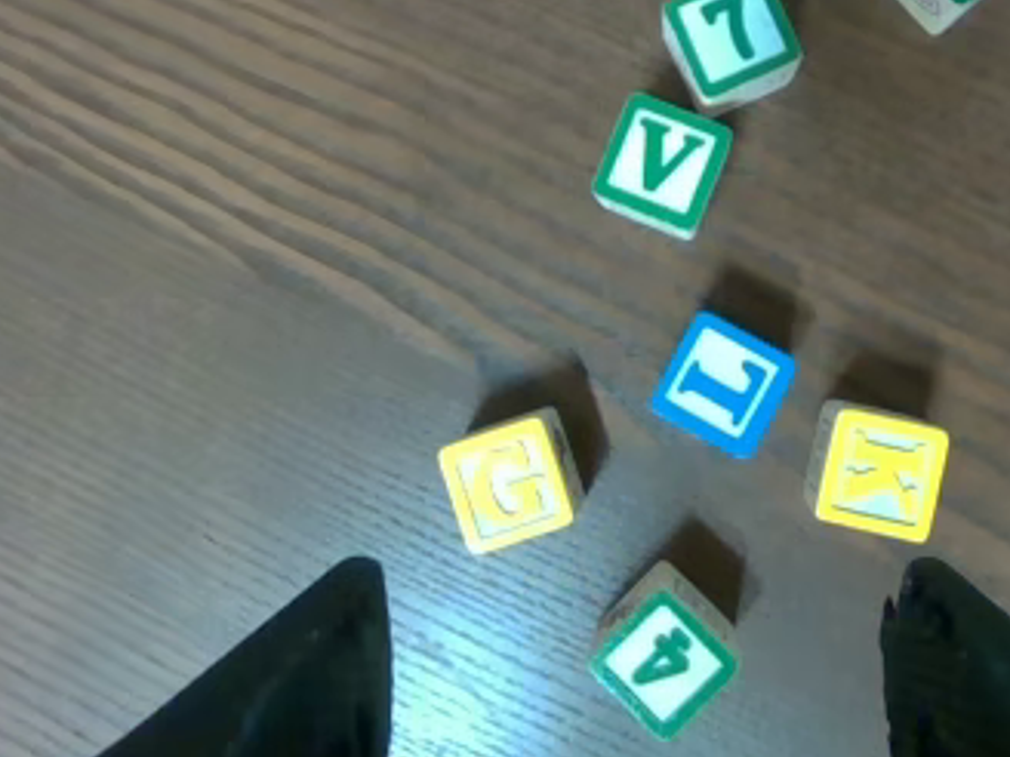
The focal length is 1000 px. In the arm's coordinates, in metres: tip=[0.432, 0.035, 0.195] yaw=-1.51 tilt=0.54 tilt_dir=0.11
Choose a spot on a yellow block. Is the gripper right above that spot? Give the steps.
Yellow block: pixel (509, 466)
Spot straight below the gripper: (645, 431)
Offset right in the image ≈ -0.035 m
Offset up in the image ≈ -0.007 m
Image right, in the arm's axes = (cos(yaw), sin(yaw)) = (cos(-1.51), sin(-1.51)) = (0.061, -0.998)
Image up, in the arm's axes = (-sin(yaw), cos(yaw)) = (0.998, 0.061)
Move = offset right · image right + offset up · image up = -0.035 · (0.061, -0.998) + (-0.007) · (0.998, 0.061) = (-0.009, 0.035) m
Goal = tip + move = (0.432, 0.035) + (-0.009, 0.035) = (0.423, 0.070) m
Distance to move = √((-0.009)² + 0.035²) = 0.036 m
Lined up (within 0.02 m)? 0.036 ≥ 0.02, so no
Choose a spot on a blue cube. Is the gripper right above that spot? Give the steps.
Blue cube: pixel (728, 380)
Spot straight below the gripper: (645, 431)
Offset right in the image ≈ 0.022 m
Offset up in the image ≈ 0.017 m
Image right, in the arm's axes = (cos(yaw), sin(yaw)) = (cos(-1.51), sin(-1.51)) = (0.061, -0.998)
Image up, in the arm's axes = (-sin(yaw), cos(yaw)) = (0.998, 0.061)
Move = offset right · image right + offset up · image up = 0.022 · (0.061, -0.998) + 0.017 · (0.998, 0.061) = (0.018, -0.021) m
Goal = tip + move = (0.432, 0.035) + (0.018, -0.021) = (0.450, 0.014) m
Distance to move = √(0.018² + (-0.021)²) = 0.028 m
Lined up (within 0.02 m)? 0.028 ≥ 0.02, so no
